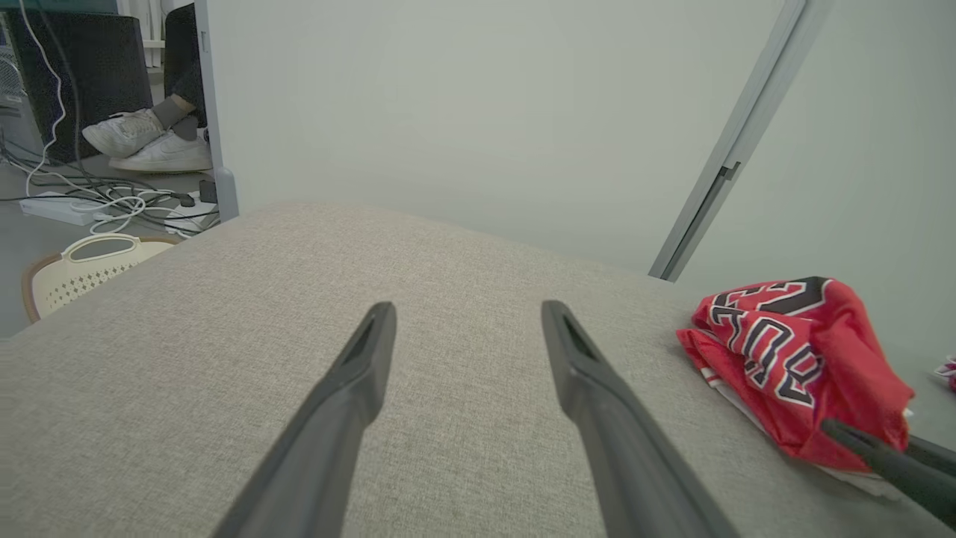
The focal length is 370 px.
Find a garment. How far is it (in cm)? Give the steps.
Position in the image: (792, 359)
Edge pixels: (761, 430), (866, 311)
Apparent size = sqrt((866 - 761)**2 + (430 - 311)**2) = 159 px
Real size ~ 11.0 cm
Depth = focal length * real size / apparent size = 370 * 11.0 / 159 = 25.6 cm
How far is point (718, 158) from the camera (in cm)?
65.6
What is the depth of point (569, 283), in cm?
39.3
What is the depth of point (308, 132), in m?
0.737
